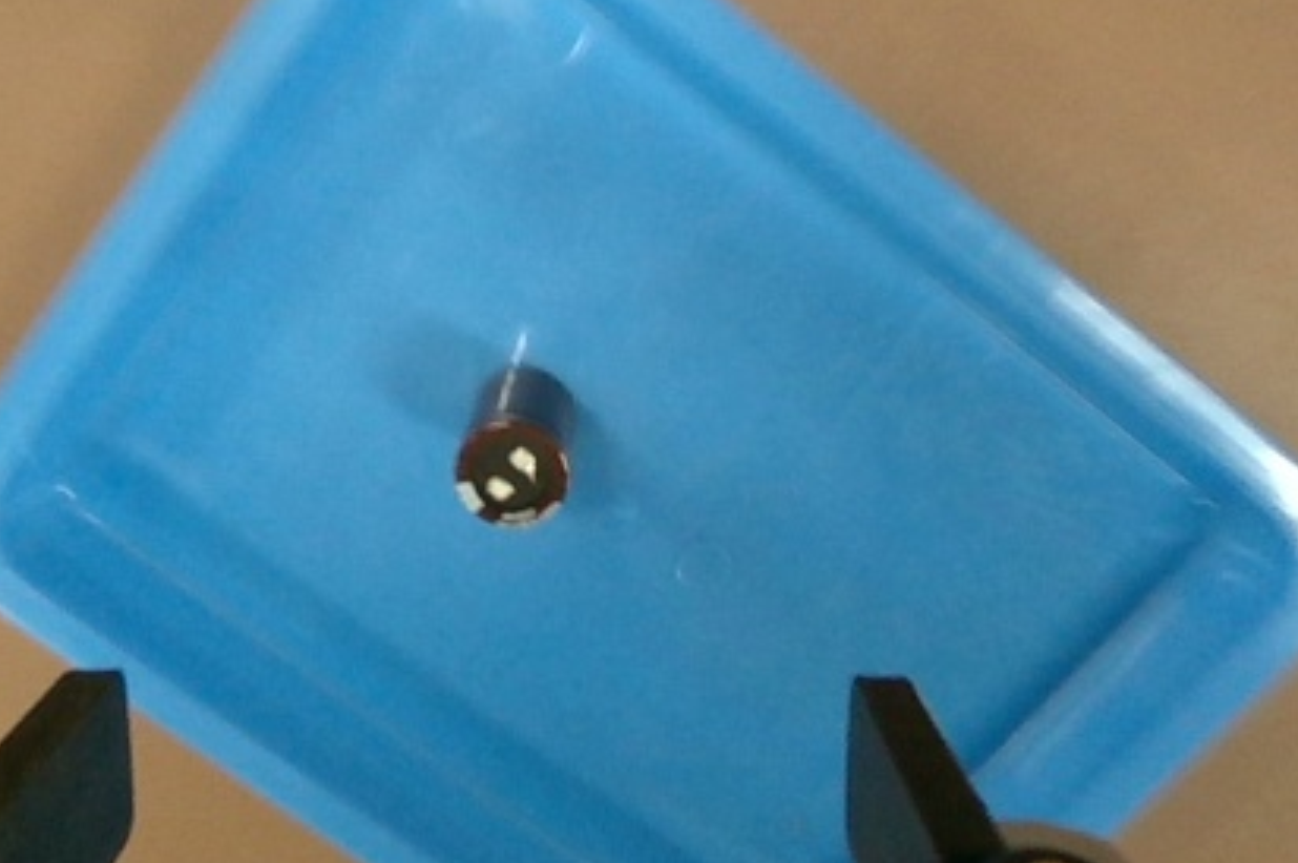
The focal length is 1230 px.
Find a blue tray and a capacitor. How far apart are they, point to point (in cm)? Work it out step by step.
Blue tray: pixel (486, 140), depth: about 34.0 cm
Capacitor: pixel (508, 464), depth: about 31.4 cm
Difference across the image: about 8.7 cm
Depth difference = 34.0 - 31.4 = 2.6 cm
Straight-line distance = sqrt(difference across the image^2 + depth difference^2) = sqrt(8.7^2 + 2.6^2) = 9.1 cm
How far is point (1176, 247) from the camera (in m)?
0.340
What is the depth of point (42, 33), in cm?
33.9
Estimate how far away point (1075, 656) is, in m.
0.371
